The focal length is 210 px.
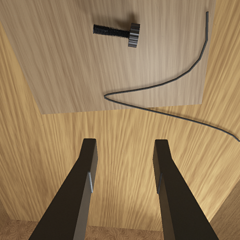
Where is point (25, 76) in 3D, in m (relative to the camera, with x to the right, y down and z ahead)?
(-0.148, -0.069, 0.331)

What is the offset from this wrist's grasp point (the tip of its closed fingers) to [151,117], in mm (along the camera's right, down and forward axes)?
(53, -24, 233)

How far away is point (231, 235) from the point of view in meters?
2.08

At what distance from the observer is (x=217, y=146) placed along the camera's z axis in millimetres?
402

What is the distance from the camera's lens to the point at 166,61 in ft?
0.99

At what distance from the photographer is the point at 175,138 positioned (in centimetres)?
39.5

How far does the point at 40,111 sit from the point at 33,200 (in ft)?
1.01

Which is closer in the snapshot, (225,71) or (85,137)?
(225,71)

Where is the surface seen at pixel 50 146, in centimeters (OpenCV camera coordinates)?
(-14.1, 5.3, 42.8)

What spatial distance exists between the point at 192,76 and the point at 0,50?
0.940 feet

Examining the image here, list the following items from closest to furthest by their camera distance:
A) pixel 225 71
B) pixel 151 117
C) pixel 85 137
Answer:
pixel 225 71 → pixel 151 117 → pixel 85 137

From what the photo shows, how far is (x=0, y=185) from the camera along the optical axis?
52.6cm

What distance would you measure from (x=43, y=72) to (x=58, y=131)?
0.398ft

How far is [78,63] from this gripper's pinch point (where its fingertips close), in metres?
0.21

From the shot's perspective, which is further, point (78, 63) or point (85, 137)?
point (85, 137)

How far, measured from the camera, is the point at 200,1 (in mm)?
253

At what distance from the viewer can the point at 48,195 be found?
54.3 cm

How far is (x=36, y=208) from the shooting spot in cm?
58.6

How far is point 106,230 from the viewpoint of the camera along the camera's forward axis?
0.63 meters

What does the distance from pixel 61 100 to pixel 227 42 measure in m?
0.27

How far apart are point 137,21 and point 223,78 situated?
157 millimetres

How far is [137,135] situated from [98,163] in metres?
0.12

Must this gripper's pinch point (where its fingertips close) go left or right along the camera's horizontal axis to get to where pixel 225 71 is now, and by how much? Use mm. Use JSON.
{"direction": "right", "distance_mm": 154}

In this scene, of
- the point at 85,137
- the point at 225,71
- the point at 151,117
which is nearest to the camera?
the point at 225,71

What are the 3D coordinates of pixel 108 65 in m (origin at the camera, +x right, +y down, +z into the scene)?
(-0.017, -0.081, 0.311)
